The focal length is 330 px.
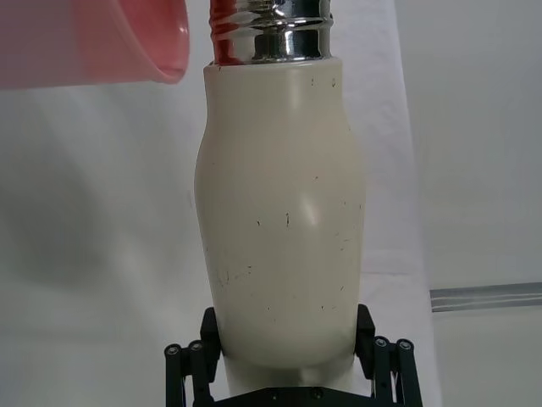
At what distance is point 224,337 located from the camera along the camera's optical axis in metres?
0.149

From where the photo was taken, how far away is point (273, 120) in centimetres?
10.3

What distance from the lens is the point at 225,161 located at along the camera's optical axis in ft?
0.367

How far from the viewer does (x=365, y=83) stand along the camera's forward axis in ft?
1.742

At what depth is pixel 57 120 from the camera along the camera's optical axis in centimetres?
16.8

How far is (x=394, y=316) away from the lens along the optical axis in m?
0.519

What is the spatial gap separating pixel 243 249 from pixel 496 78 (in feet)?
2.468

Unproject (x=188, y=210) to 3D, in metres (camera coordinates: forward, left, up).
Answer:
(0.326, 0.084, -0.002)

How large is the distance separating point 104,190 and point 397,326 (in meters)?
0.476

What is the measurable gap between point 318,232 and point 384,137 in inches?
17.94

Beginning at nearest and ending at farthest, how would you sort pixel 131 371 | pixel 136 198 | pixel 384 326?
pixel 131 371 → pixel 136 198 → pixel 384 326

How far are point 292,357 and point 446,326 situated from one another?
67.4 cm

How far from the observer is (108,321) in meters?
0.193

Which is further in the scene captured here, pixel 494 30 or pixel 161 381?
pixel 494 30

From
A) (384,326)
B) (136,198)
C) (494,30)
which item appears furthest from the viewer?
(494,30)

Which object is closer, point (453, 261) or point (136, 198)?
point (136, 198)

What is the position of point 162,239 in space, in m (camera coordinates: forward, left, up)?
(0.268, 0.090, -0.025)

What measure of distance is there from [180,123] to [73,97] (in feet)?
0.510

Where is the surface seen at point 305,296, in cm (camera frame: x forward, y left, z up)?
(12.7, -1.2, -3.3)

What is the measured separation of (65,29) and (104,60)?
0.012 m

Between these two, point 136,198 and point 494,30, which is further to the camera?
point 494,30

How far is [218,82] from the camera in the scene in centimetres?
10.6

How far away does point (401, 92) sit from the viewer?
52.3cm
